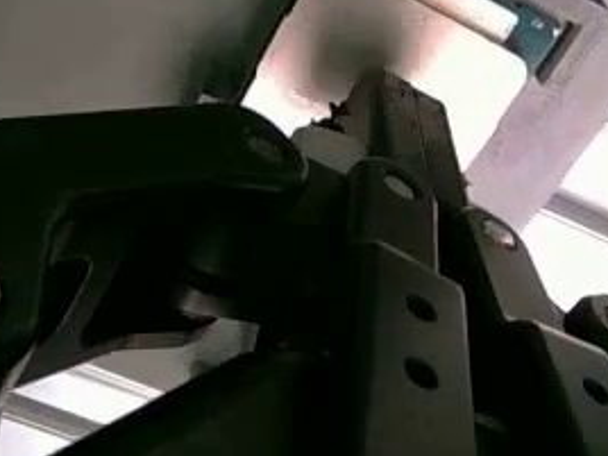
please estimate depth for the spot at (255, 423)
(Unit: inches)
Answer:
about 3.2 in
what is distance of the spot at (357, 384) to the camera
(Unit: inches)
Answer:
about 3.2 in
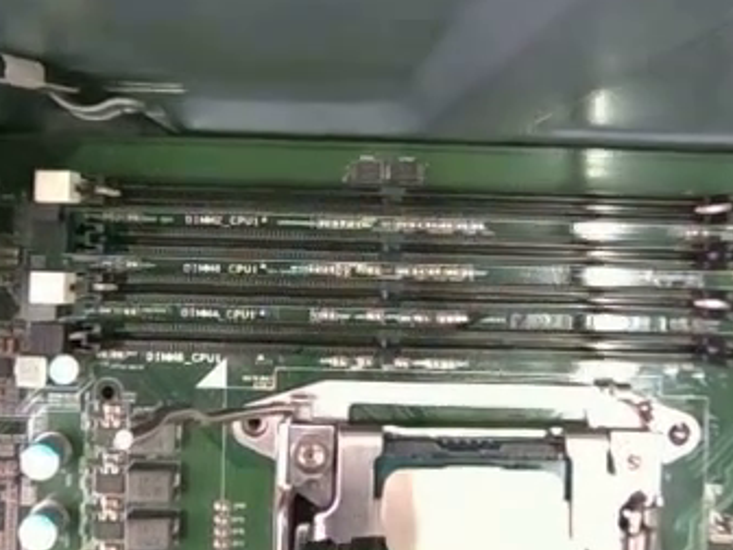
please estimate depth for the spot at (511, 101)
(Unit: inches)
Answer:
about 6.1 in
what is distance of the spot at (601, 177) to the camera
(Unit: inches)
Answer:
about 7.8 in
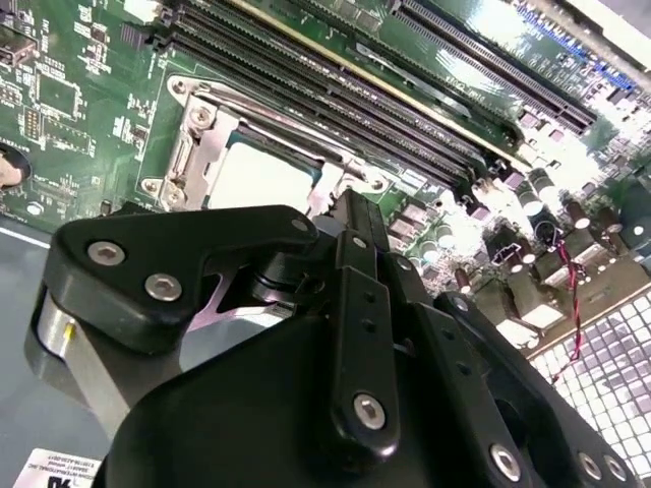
please estimate depth for the spot at (40, 409)
(Unit: inches)
Answer:
about 6.8 in
what is distance of the spot at (572, 138) to the camera
(Unit: inches)
Answer:
about 6.6 in
